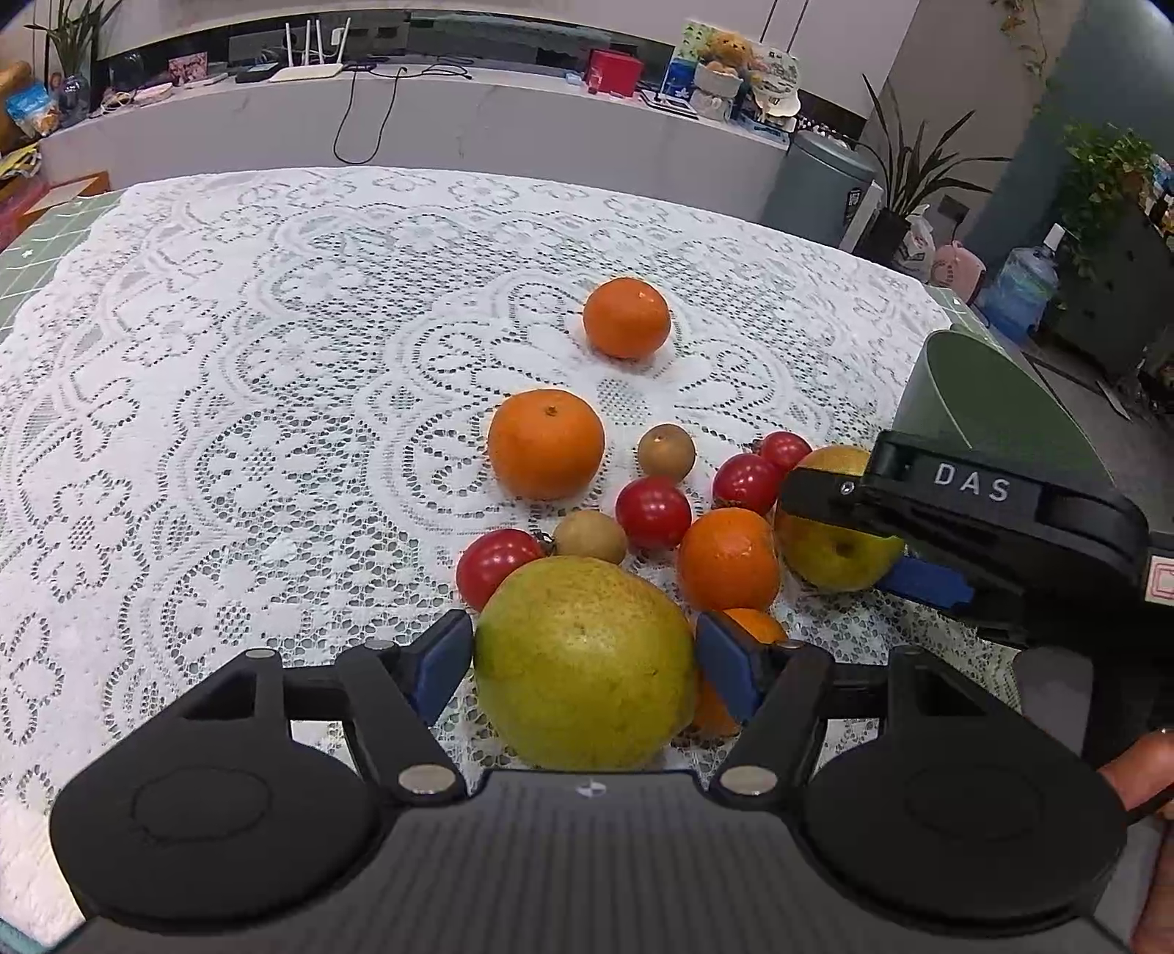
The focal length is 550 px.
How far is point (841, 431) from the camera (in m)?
0.31
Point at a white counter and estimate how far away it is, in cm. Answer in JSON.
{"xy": [441, 118], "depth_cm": 116.9}
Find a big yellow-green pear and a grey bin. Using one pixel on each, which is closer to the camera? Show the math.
Big yellow-green pear: at (584, 661), depth: about 12.5 cm
Grey bin: at (826, 188), depth: about 121.1 cm
Depths: 12.5 < 121.1
Closer: big yellow-green pear
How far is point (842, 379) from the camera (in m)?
0.35
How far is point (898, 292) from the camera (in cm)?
50.6
